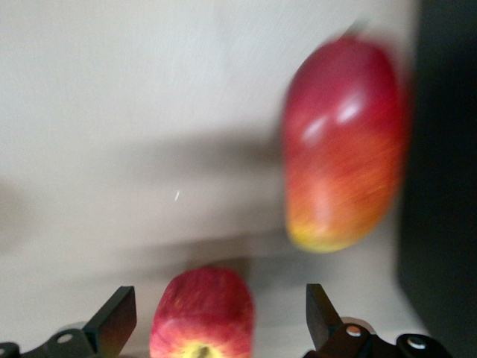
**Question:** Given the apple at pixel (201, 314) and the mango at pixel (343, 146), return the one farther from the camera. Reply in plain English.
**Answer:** I'd go with the apple.

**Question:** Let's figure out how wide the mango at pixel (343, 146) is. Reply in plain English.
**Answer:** It measures about 62 millimetres.

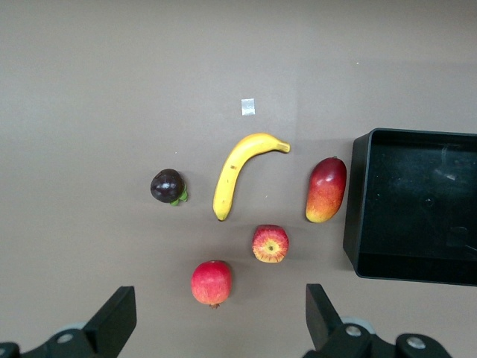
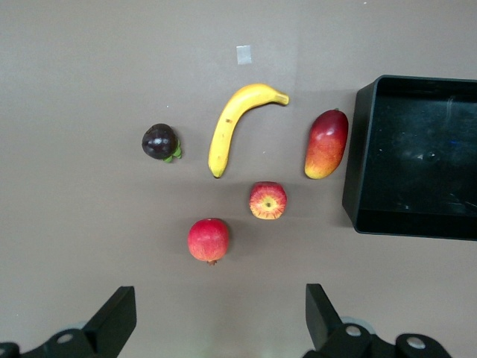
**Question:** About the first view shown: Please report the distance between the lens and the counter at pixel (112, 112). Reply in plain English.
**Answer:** 184 millimetres or so.

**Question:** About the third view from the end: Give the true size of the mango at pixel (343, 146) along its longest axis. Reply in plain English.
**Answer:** 109 millimetres, roughly.

